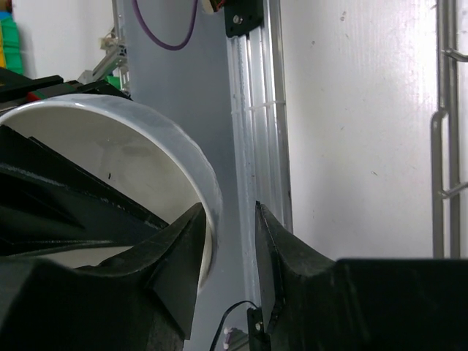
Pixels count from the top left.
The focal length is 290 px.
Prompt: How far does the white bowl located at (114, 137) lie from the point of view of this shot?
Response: 13.5 cm

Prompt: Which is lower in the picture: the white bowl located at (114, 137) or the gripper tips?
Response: the gripper tips

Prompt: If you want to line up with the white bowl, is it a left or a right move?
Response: left

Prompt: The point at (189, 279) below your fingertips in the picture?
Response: yes

